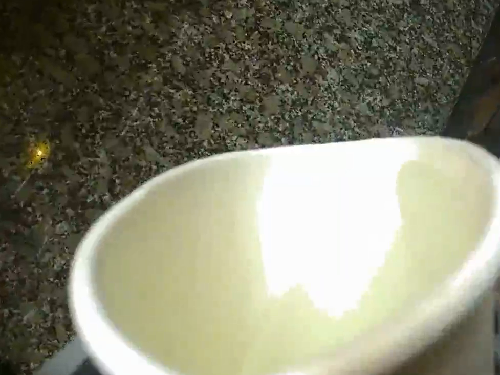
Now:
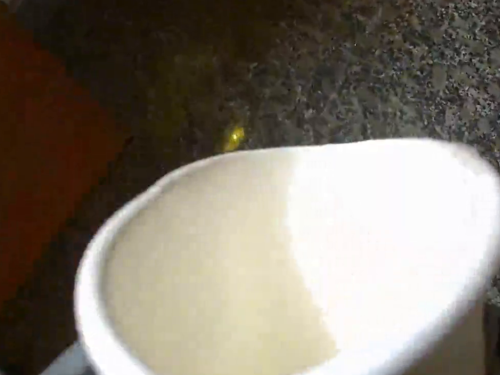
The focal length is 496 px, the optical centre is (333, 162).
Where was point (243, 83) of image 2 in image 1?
out of view
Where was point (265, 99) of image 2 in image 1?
out of view
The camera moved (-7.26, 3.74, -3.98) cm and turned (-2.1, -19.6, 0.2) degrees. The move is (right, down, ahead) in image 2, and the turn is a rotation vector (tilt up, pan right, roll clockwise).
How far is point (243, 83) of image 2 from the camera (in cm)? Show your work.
In image 1: out of view, so can't triangulate
Depth ≈ 49.9 cm
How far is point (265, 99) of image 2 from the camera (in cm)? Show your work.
In image 1: out of view, so can't triangulate
Depth ≈ 50.0 cm
